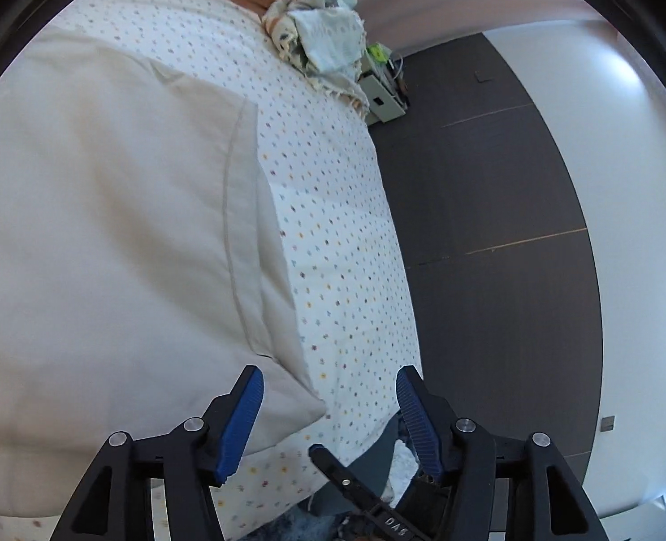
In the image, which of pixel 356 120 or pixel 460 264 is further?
pixel 460 264

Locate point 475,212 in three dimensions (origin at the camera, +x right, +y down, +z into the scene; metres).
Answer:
(0.688, -0.296, 1.191)

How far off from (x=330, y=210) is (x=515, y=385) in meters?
1.259

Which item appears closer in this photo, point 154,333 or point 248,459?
point 154,333

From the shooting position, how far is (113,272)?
0.482 feet

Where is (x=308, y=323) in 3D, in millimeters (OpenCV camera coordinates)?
(-27, 59, 303)

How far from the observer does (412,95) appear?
1.351 metres

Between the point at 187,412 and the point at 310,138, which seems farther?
the point at 310,138

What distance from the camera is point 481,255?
117.1cm

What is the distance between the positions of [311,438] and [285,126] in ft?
1.331

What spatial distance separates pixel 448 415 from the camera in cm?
7.8

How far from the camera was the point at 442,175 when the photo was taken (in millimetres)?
1287

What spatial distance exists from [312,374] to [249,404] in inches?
7.72

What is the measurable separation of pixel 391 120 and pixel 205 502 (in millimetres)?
1716

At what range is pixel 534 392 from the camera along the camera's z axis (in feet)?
3.185

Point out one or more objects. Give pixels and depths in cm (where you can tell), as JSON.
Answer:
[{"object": "flower-print bed sheet", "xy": [339, 237], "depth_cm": 40.0}, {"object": "crumpled pale cloth", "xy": [321, 36]}, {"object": "beige garment", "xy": [101, 237], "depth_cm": 14.3}]

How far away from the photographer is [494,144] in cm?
112.0

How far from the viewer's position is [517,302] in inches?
41.81
